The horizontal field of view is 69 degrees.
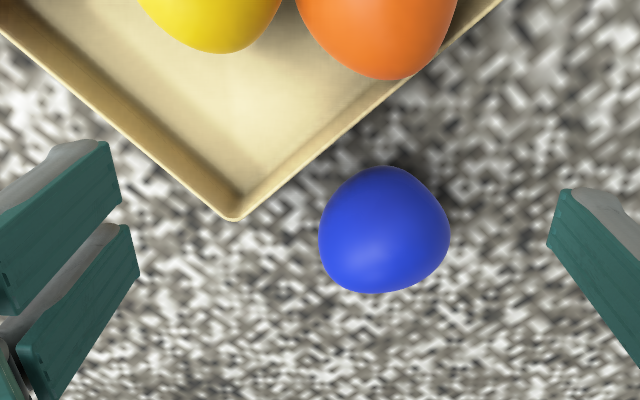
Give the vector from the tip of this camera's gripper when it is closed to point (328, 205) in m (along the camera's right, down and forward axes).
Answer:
(0.001, -0.001, 0.152)

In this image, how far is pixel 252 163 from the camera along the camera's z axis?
0.31m

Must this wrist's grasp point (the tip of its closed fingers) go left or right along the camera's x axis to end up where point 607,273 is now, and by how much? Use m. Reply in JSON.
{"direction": "right", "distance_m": 0.060}

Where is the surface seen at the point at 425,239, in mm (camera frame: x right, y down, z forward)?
(57, 21, 254)

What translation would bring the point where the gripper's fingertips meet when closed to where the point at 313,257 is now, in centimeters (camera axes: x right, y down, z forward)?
(-0.9, 3.9, 21.4)

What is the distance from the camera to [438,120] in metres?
0.29

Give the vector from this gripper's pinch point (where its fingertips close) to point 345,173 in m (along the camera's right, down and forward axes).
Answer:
(0.012, -0.022, 0.179)

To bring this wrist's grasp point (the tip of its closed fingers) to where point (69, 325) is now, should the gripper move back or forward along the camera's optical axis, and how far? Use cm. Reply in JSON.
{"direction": "back", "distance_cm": 2.6}

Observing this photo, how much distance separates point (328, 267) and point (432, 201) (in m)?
0.07

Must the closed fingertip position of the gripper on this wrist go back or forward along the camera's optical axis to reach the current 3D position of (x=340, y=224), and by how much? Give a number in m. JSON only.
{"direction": "forward", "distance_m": 0.132}

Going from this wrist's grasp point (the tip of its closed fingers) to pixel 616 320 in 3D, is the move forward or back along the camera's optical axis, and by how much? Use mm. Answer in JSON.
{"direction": "back", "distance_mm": 32}

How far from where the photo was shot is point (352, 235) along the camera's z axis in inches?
10.14

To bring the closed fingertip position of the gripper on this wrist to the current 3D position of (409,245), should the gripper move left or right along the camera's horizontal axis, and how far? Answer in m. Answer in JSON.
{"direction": "right", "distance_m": 0.043}

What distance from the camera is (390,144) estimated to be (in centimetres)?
30.1

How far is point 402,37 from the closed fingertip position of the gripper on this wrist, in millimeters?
98

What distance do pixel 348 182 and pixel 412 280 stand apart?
0.07m

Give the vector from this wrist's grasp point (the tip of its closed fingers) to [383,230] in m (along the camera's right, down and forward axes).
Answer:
(0.030, 0.012, 0.118)

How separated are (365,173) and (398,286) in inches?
2.73

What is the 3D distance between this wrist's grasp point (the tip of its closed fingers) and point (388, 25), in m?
0.10

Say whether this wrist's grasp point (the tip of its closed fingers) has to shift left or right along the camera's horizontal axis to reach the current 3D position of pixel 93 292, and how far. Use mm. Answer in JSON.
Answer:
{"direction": "left", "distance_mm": 61}
